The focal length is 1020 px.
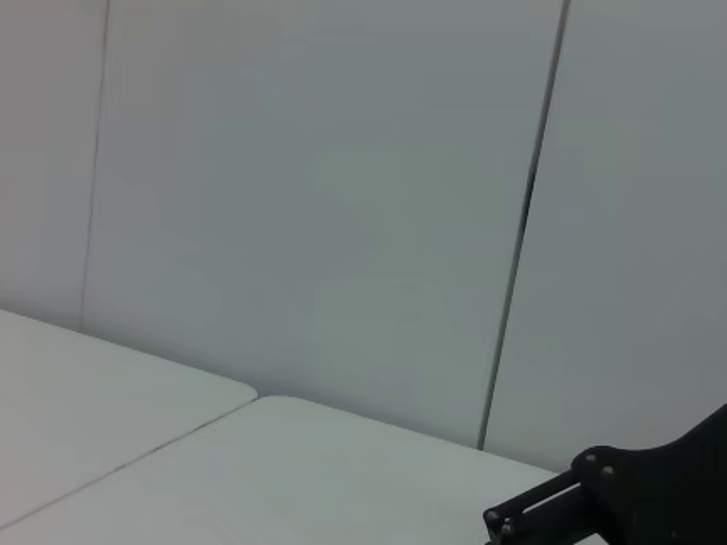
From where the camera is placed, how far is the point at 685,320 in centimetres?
75.5

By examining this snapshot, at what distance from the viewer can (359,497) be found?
2.212ft

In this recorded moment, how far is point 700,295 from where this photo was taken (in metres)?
0.749

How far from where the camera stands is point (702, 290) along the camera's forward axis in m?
0.748

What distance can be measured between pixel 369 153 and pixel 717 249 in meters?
0.268

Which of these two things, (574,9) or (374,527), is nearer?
(374,527)

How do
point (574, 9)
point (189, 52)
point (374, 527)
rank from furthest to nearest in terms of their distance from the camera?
point (189, 52), point (574, 9), point (374, 527)

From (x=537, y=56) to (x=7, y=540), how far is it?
0.496 m

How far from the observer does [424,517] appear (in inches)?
26.13

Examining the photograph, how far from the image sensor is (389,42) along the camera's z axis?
0.807 m

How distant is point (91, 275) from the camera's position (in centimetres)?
92.8

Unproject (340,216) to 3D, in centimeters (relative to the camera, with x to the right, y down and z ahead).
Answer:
(-1.9, -4.6, 83.7)

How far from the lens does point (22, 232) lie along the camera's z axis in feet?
3.111

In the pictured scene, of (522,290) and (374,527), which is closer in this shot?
(374,527)

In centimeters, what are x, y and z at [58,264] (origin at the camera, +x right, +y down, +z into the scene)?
(-28.3, -0.7, 93.9)

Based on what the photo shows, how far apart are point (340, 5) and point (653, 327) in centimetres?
34.3

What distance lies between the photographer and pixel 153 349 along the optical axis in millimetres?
915

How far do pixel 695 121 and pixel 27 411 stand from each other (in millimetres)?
510

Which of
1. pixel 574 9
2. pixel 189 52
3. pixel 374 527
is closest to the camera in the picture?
pixel 374 527

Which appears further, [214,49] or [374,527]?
[214,49]

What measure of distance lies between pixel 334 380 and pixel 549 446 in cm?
18.3

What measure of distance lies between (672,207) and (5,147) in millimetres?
586

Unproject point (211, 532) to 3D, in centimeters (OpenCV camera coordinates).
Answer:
(-8.8, 15.1, 58.5)
